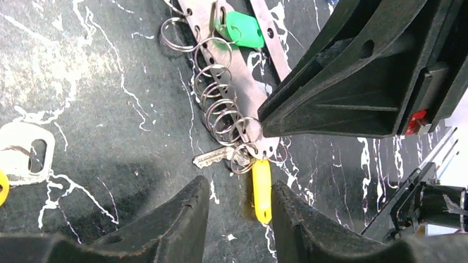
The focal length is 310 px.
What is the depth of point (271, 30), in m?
0.235
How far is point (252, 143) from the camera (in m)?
0.215
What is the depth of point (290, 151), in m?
0.254
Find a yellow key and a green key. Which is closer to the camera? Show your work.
Yellow key: pixel (262, 171), depth ≈ 22.2 cm
Green key: pixel (243, 31), depth ≈ 20.1 cm
Compare the depths: 20.1 < 22.2
Closer to the camera: green key
